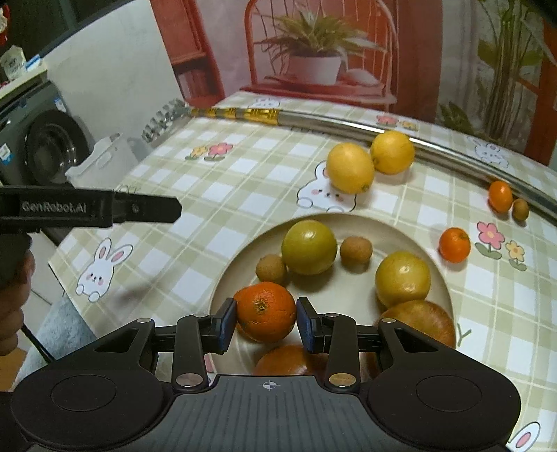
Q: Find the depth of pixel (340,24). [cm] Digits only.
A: 44.8
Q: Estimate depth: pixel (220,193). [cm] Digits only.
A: 33.7
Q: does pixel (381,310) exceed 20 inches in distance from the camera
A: no
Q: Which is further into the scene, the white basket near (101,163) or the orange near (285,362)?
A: white basket
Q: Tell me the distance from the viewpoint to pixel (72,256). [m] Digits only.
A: 0.323
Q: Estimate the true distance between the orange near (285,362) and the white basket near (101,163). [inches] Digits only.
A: 47.4
